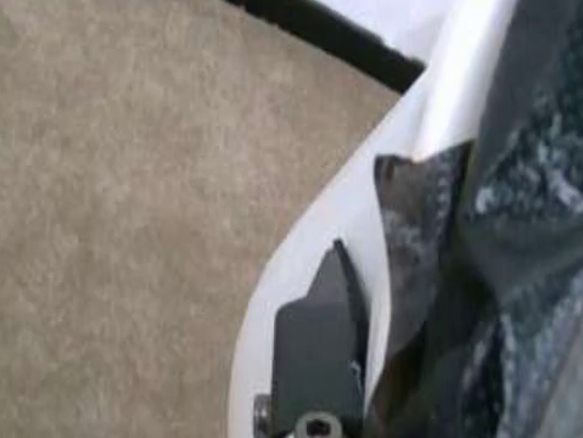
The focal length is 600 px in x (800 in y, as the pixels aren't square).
How far into the scene is point (4, 360), counting from the camera (centimeters)? 48.8cm
the depth at point (177, 134) (centimeters)? 68.4cm
Guess how far point (268, 116) is from the lens. (in centimeters) 77.3cm
Range to point (315, 66) (centimeters)? 86.5cm
Let me know the depth of point (62, 166). (in centimeters) 59.4cm
Tell me which of point (18, 302) and point (31, 130) sits nearer to the lens. Point (18, 302)
